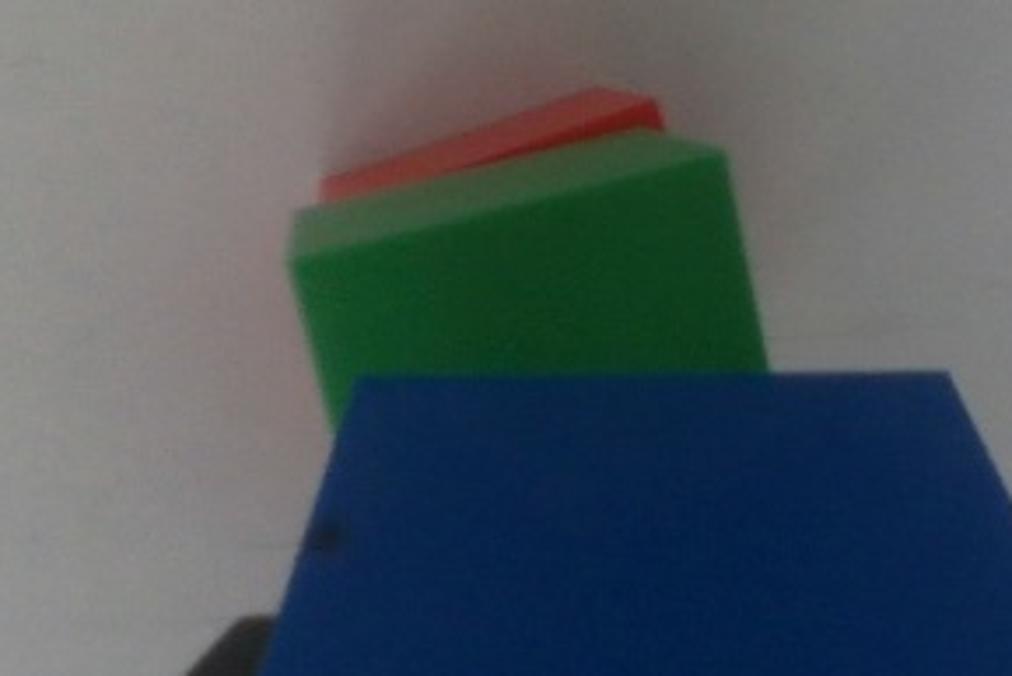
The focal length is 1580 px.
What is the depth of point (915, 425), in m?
0.145
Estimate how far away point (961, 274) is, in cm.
27.8
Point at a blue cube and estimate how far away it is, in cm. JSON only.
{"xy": [684, 621], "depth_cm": 11.1}
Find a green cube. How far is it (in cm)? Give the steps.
Location: (527, 295)
Edges: (298, 296), (739, 246)
Span in pixels = √((739 − 298)² + (296 − 246)²) = 444 px
Actual span ≈ 5.0 cm
Depth = focal length × actual span / span in pixels = 1580 × 5.0 / 444 = 17.8 cm
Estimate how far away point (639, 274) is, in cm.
17.9
